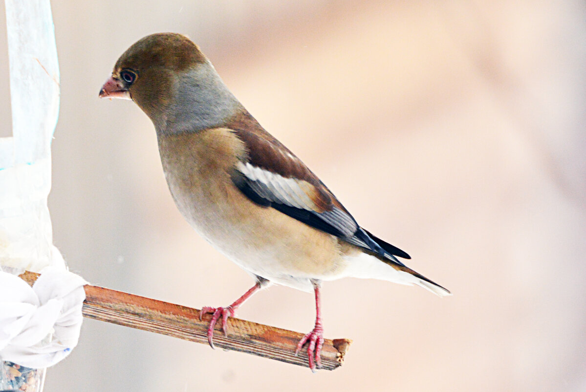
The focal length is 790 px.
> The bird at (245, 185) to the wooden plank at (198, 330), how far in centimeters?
5.9 cm
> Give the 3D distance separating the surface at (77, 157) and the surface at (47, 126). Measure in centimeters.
10.6 cm
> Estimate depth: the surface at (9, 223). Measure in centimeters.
29.6 cm
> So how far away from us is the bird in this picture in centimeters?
30.7 cm
